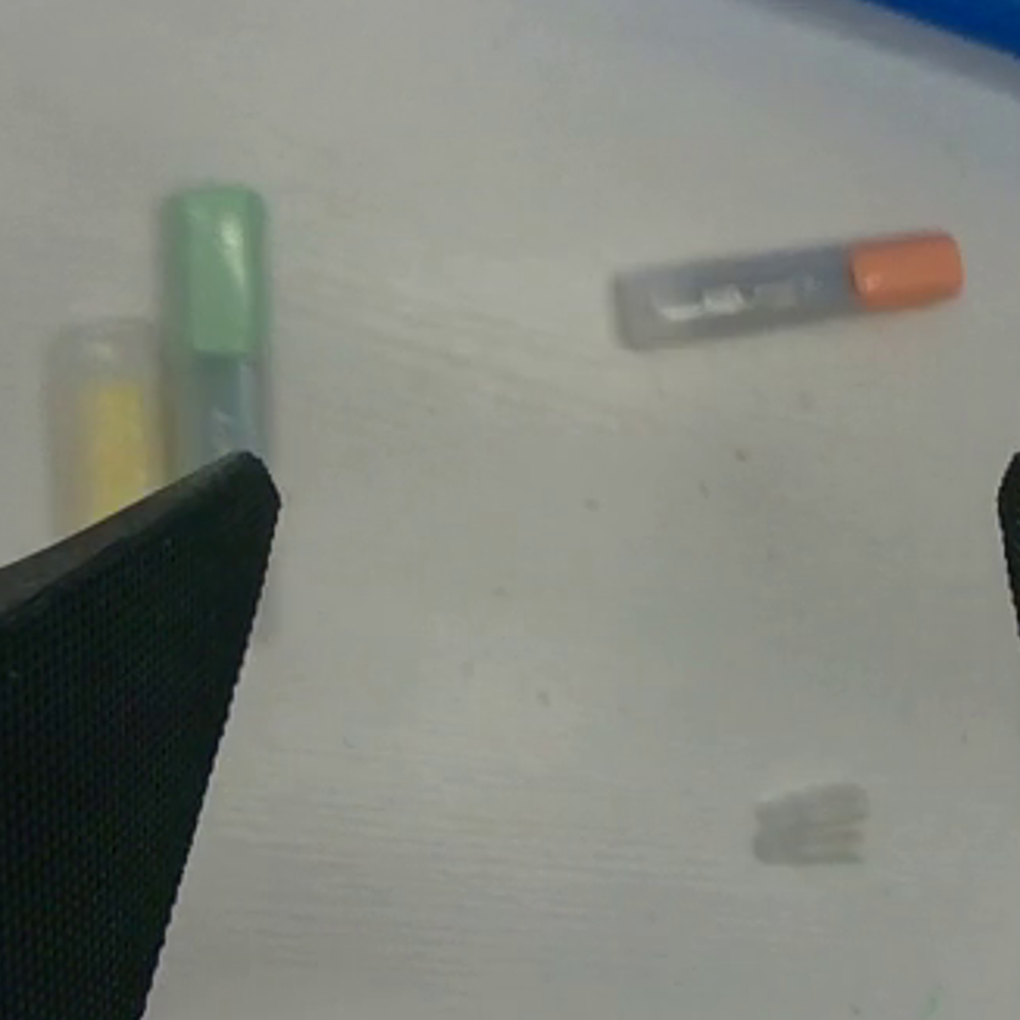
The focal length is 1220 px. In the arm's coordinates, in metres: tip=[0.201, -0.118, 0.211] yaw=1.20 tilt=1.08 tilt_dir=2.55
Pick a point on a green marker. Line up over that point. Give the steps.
Green marker: pixel (213, 229)
Going straight down, the gripper lands at: (378, 567)
Error right in the image ≈ -0.047 m
Error up in the image ≈ 0.083 m
Image right, in the arm's axes = (cos(yaw), sin(yaw)) = (cos(1.20), sin(1.20)) = (0.362, 0.932)
Image up, in the arm's axes = (-sin(yaw), cos(yaw)) = (-0.932, 0.362)
Move = error right × image right + error up × image up = -0.047 × (0.362, 0.932) + 0.083 × (-0.932, 0.362) = (-0.094, -0.014) m
Goal = tip + move = (0.201, -0.118) + (-0.094, -0.014) = (0.107, -0.132) m
Distance to move = √((-0.094)² + (-0.014)²) = 0.095 m
Lined up before the move (within 0.02 m)? 0.095 ≥ 0.02, so no
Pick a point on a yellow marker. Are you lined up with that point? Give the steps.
Yellow marker: pixel (110, 460)
Going straight down, the gripper lands at: (378, 567)
Error right in the image ≈ -0.066 m
Error up in the image ≈ 0.025 m
Image right, in the arm's axes = (cos(yaw), sin(yaw)) = (cos(1.20), sin(1.20)) = (0.362, 0.932)
Image up, in the arm's axes = (-sin(yaw), cos(yaw)) = (-0.932, 0.362)
Move = error right × image right + error up × image up = -0.066 × (0.362, 0.932) + 0.025 × (-0.932, 0.362) = (-0.047, -0.052) m
Goal = tip + move = (0.201, -0.118) + (-0.047, -0.052) = (0.154, -0.170) m
Distance to move = √((-0.047)² + (-0.052)²) = 0.070 m
Lined up (within 0.02 m)? 0.070 ≥ 0.02, so no
